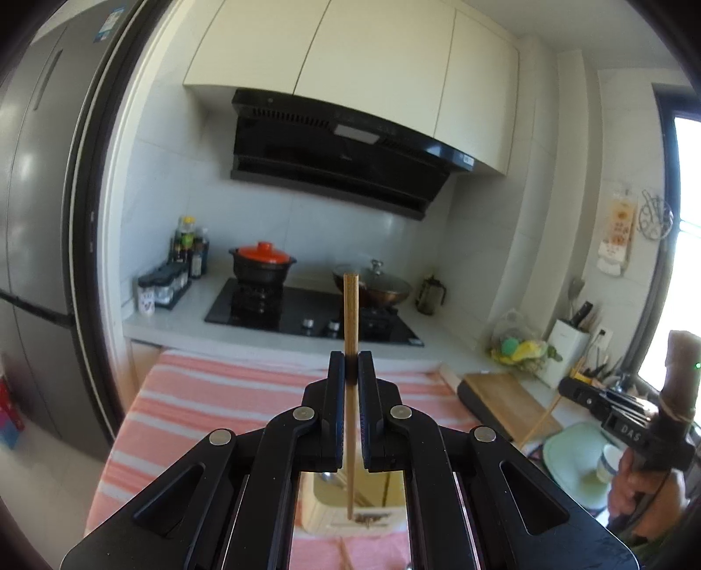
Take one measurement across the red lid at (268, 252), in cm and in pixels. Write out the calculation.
True span: about 18.2 cm
Edges: (238, 248), (288, 255)
Span in the image = sqrt((288 - 238)^2 + (255 - 248)^2) = 50 px
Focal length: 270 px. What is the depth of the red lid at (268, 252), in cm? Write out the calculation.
Distance = focal length * true span / span in the image = 270 * 18.2 / 50 = 98.3 cm
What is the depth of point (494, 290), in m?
0.963
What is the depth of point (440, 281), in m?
1.320
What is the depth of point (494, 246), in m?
0.986
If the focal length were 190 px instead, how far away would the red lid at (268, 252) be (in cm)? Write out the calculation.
Distance = focal length * true span / span in the image = 190 * 18.2 / 50 = 69.2 cm
